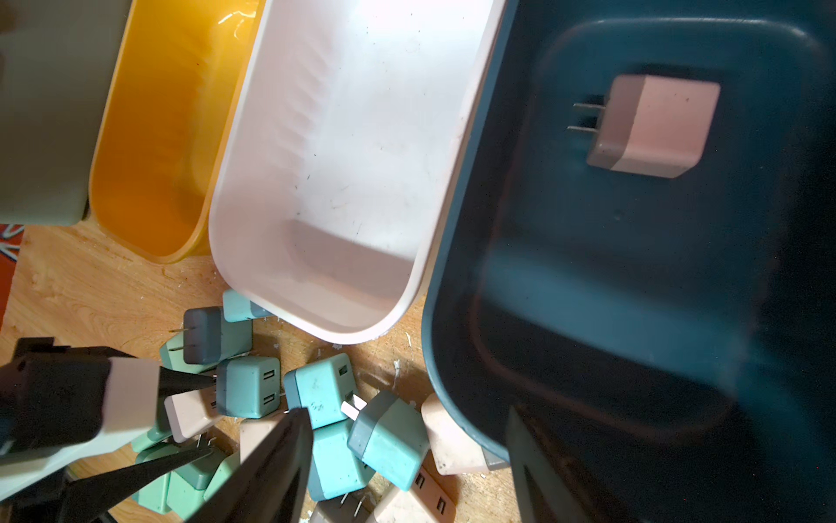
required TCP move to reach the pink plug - 12.2cm to the right, 7.7cm up and 9.9cm forward.
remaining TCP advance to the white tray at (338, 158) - 19.4cm.
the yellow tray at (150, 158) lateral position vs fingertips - 26.6cm to the left.
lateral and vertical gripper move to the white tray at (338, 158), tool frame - 6.2cm to the left and 4.5cm up.
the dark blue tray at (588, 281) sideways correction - 10.7cm to the right.
